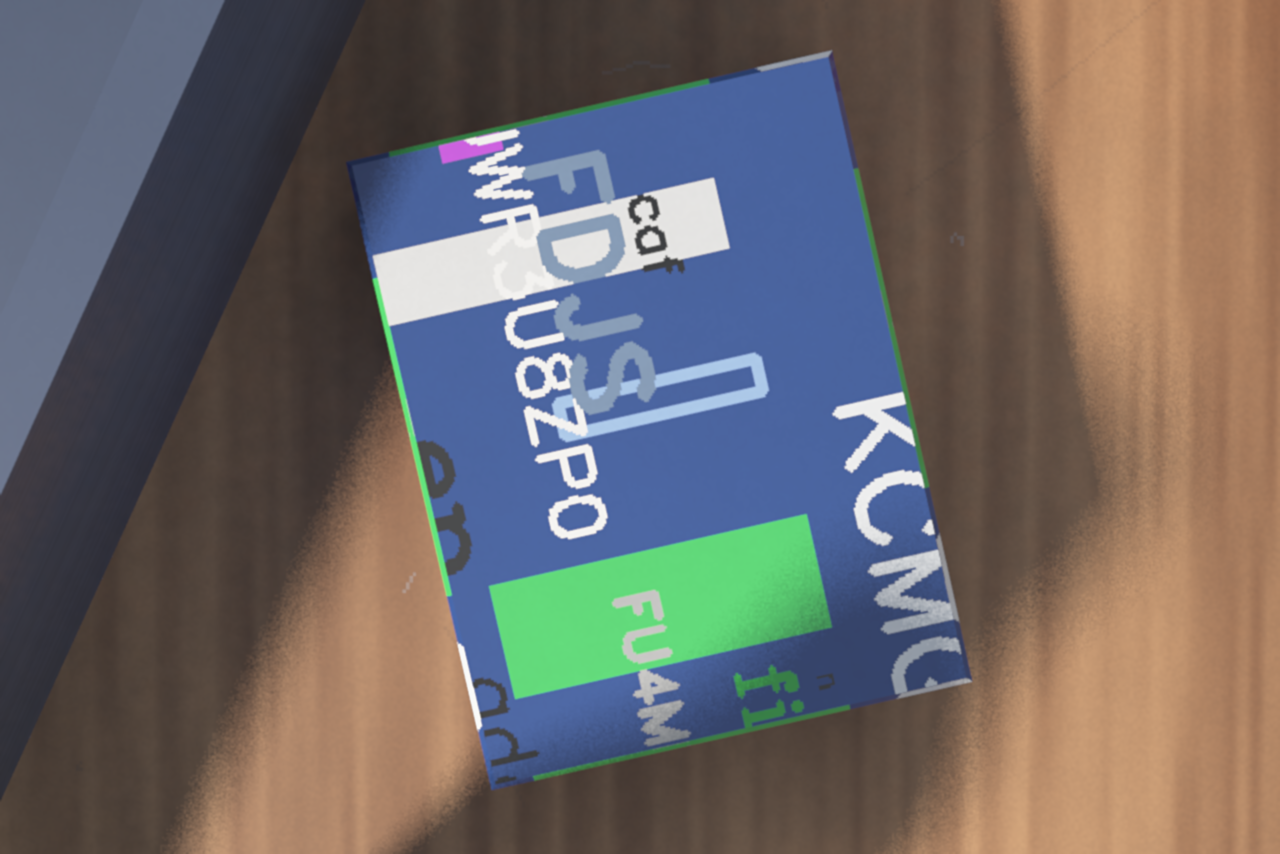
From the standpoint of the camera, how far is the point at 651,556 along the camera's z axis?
0.281 meters

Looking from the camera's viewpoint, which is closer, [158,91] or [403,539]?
[158,91]

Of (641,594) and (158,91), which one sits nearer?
(158,91)

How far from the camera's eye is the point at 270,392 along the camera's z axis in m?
0.307

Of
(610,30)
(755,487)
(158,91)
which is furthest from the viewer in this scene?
(610,30)

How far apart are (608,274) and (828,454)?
39mm

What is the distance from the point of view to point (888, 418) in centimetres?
28.0

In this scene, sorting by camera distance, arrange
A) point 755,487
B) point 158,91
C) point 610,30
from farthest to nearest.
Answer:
point 610,30 → point 755,487 → point 158,91

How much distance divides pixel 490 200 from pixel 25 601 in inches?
3.20

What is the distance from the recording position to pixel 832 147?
27.9 cm

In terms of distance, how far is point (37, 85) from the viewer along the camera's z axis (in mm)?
303

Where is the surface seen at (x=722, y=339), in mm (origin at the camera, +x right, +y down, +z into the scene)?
(11, -12, 280)

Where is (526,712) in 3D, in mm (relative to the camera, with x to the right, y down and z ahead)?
(-16, 39, 282)

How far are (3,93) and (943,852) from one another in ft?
0.593

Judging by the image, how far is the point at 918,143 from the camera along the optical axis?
0.306 m

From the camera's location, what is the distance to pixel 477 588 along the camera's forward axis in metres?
0.281

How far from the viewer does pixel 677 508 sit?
281mm

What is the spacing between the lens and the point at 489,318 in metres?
0.280

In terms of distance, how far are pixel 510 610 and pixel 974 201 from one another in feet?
0.306

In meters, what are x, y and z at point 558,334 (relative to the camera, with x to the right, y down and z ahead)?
(-0.011, -0.013, 0.280)

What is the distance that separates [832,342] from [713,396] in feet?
0.059

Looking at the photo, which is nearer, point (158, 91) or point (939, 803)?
point (158, 91)

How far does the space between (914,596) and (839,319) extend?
0.039 m
